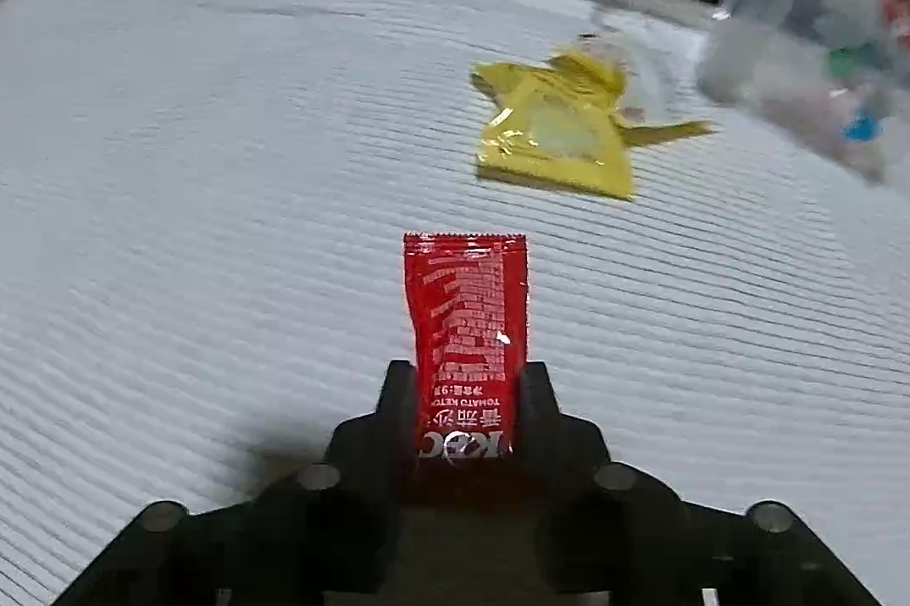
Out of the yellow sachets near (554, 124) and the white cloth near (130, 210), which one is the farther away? the yellow sachets
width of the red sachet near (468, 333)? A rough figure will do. 1 inch
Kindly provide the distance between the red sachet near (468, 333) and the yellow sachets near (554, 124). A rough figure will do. 3 inches
